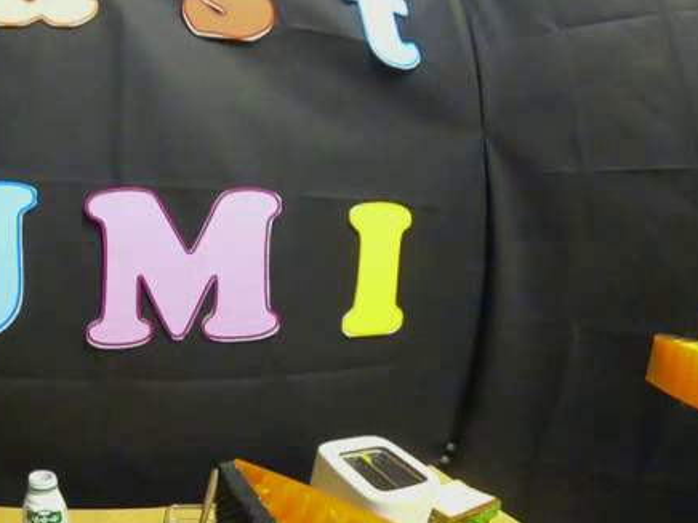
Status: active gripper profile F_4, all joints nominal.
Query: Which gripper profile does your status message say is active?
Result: The active gripper profile is F_4.
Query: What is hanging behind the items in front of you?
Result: A black cloth backdrop
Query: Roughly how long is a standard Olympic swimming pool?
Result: 50 metres
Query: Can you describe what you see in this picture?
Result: Large colourful cut-out letters are fixed to a black cloth backdrop, with a white bottle, a white rounded box-like object and a few other items below them, and orange gripper parts at the edges.
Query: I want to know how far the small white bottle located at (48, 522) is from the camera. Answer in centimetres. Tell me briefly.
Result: About 49.7 centimeters from the camera.
